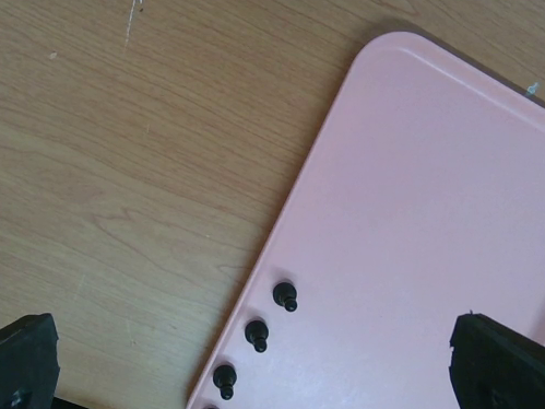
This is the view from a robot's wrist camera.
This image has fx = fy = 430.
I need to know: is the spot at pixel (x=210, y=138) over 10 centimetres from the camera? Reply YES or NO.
YES.

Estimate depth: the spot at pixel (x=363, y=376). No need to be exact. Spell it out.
Thirty-one centimetres.

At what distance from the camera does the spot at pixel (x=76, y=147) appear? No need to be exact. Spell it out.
Twenty-five centimetres.

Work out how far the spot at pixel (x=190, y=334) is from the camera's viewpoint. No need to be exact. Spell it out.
Twenty-eight centimetres.

